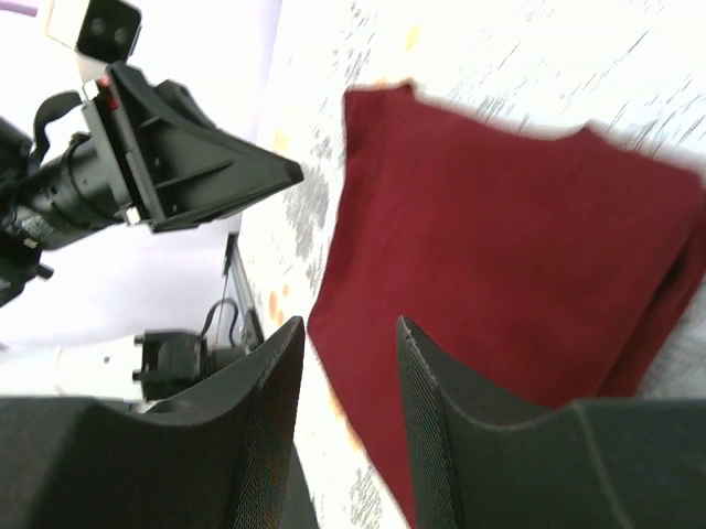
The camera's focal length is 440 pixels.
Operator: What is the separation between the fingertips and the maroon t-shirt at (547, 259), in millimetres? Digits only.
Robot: 79
